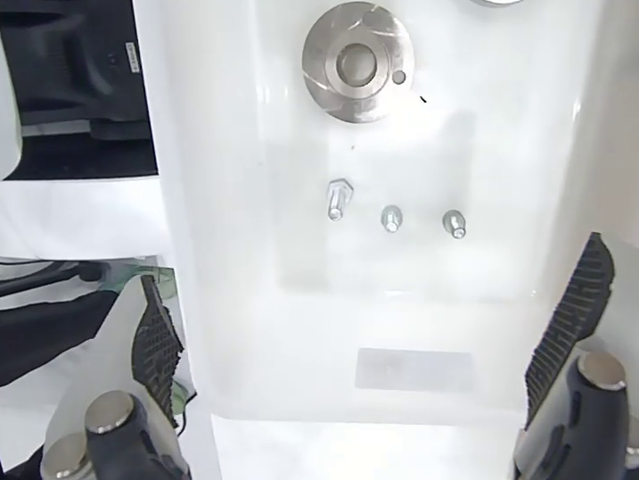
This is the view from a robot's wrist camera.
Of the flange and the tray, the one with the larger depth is the tray.
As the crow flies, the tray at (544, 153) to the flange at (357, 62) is 11.4cm.
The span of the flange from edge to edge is 5.5cm.
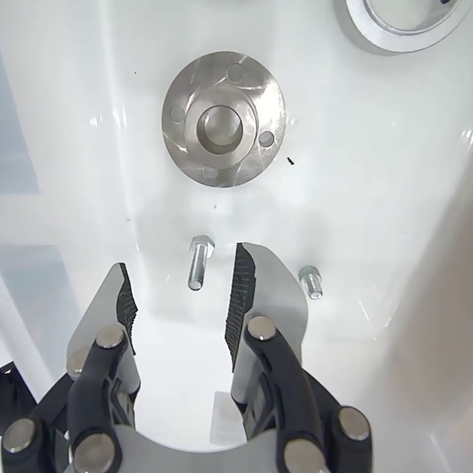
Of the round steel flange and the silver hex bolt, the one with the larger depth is the silver hex bolt.
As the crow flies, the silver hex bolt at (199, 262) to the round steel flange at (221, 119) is 7.6cm.
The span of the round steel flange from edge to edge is 5.6cm.
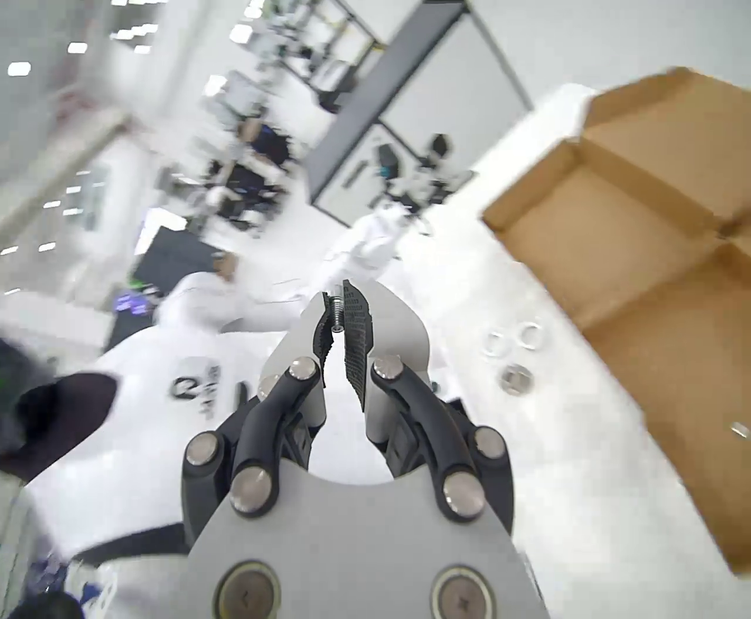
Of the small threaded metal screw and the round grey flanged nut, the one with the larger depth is the round grey flanged nut.
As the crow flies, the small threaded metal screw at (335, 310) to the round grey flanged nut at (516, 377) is 48.0cm.
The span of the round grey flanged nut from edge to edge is 5.6cm.
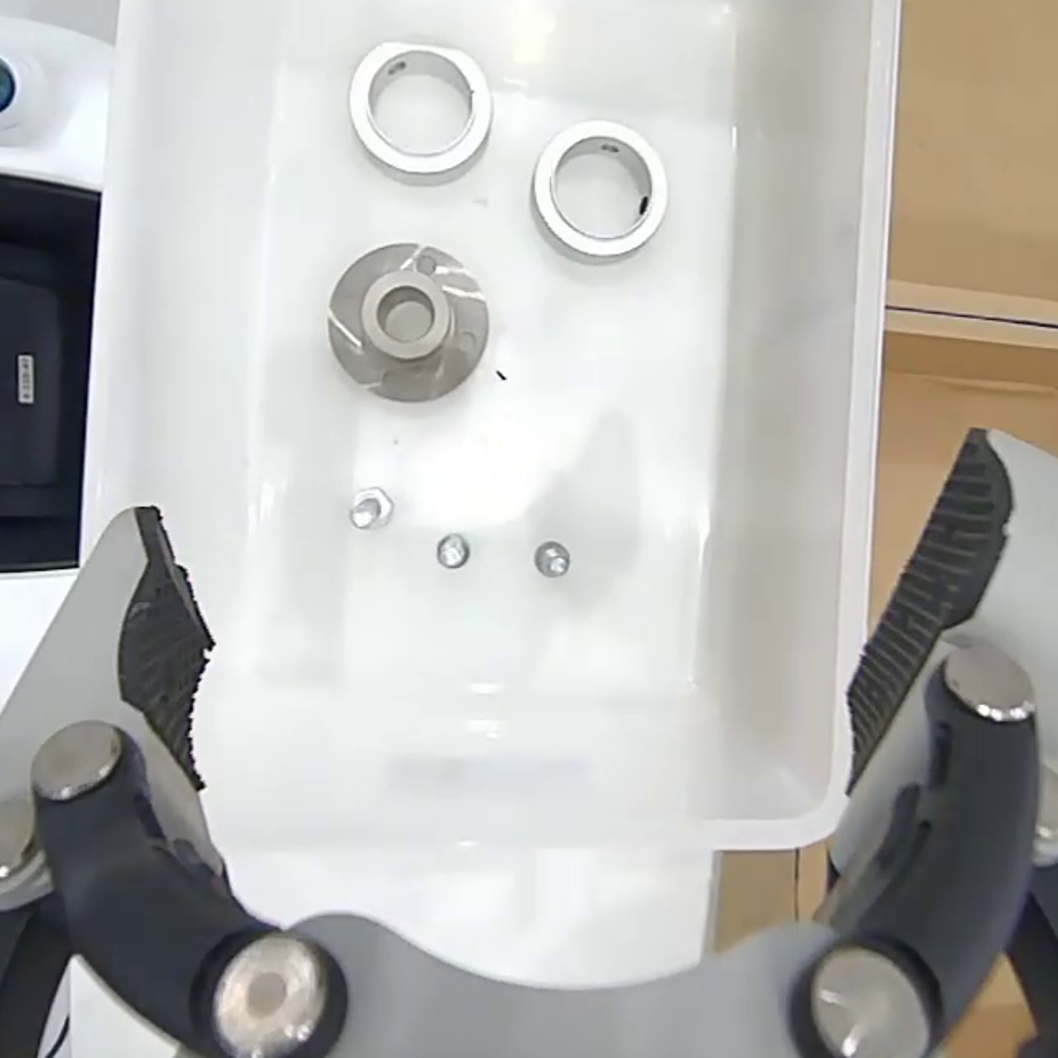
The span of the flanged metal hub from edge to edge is 5.5cm.
